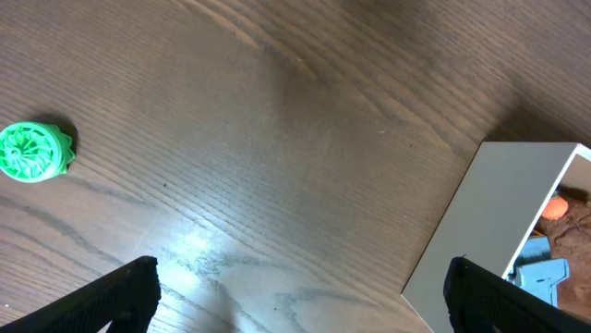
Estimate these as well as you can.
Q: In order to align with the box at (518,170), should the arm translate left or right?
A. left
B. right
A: B
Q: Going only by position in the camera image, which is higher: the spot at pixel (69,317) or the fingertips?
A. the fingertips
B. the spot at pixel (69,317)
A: A
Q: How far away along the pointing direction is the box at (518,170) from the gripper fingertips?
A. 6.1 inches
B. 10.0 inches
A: A
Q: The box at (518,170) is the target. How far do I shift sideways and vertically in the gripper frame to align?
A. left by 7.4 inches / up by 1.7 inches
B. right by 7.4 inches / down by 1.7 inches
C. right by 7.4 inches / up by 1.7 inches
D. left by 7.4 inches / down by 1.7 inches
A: B
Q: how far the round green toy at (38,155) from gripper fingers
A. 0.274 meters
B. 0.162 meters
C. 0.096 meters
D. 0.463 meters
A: A
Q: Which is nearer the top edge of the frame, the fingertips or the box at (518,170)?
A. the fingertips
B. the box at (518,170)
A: B
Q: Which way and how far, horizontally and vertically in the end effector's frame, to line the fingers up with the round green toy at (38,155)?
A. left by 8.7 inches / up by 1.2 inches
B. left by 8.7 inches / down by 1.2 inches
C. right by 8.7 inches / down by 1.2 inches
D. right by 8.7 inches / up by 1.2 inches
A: B
